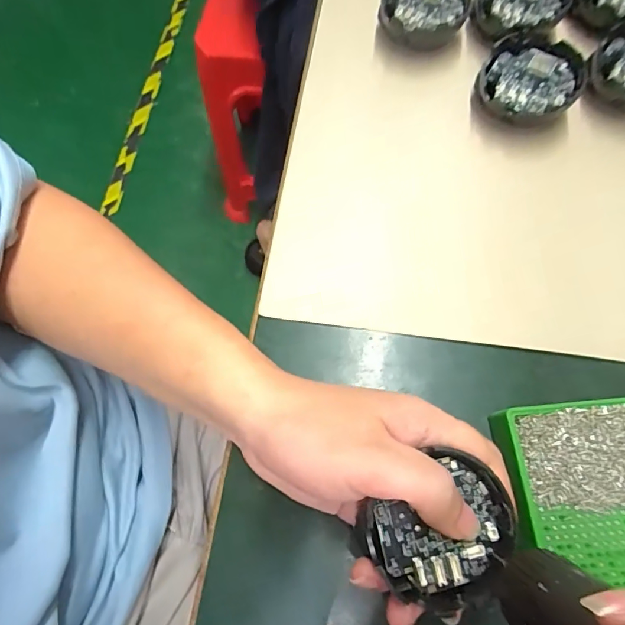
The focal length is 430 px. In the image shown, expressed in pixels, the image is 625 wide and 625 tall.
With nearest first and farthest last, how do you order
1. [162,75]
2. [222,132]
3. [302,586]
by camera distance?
[302,586], [222,132], [162,75]

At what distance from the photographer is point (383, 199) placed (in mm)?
425

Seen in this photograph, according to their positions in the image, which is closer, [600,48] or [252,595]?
[252,595]

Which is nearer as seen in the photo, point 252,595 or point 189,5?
point 252,595

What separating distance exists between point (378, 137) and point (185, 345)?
0.287 metres

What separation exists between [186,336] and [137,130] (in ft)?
4.427

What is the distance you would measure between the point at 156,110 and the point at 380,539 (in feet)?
4.913

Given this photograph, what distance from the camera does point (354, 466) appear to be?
18.9 cm

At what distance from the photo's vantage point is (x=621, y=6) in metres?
0.331

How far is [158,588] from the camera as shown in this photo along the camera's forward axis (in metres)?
0.351

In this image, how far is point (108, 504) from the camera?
333 millimetres

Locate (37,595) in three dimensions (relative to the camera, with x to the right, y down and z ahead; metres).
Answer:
(-0.171, 0.176, 0.266)

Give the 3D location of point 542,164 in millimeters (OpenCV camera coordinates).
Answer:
(178, -114, 332)

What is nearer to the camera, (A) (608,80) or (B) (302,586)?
(B) (302,586)

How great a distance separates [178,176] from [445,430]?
4.064ft

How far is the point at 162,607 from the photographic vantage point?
34.6 centimetres

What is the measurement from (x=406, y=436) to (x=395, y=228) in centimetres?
26.0

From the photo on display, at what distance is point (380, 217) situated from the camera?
429 millimetres

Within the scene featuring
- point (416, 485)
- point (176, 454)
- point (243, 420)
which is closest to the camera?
point (416, 485)

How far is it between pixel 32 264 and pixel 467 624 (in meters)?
0.322

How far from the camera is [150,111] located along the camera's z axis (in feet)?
4.479

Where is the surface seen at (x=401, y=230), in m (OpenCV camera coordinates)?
(0.086, -0.080, 0.415)

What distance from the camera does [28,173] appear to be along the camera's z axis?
27.4 centimetres
